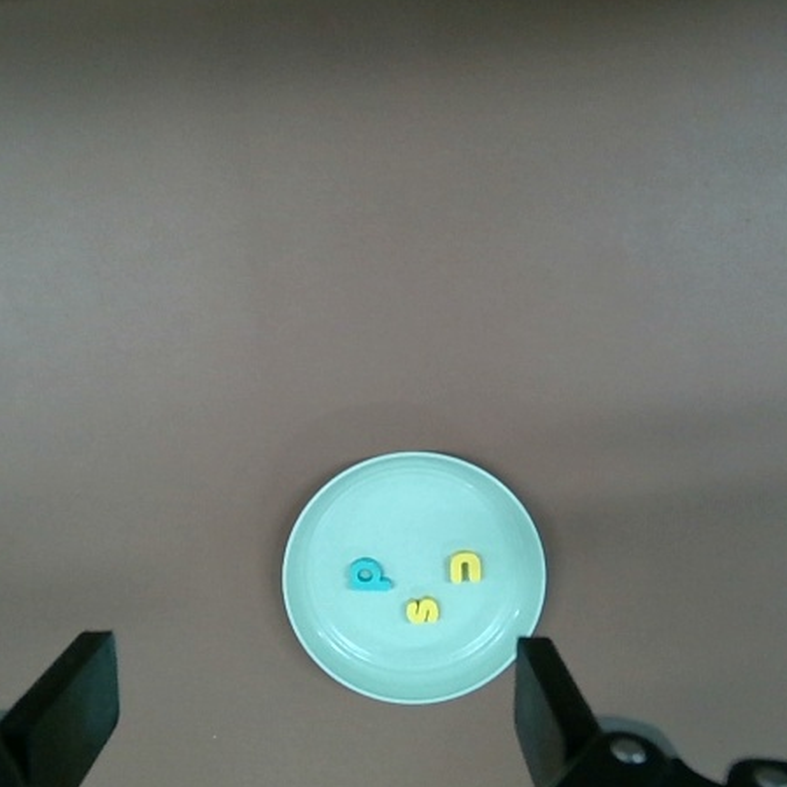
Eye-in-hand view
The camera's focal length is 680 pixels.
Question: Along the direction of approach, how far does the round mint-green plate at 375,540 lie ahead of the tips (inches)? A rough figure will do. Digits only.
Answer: 14

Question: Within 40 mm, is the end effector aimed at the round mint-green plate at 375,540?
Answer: no

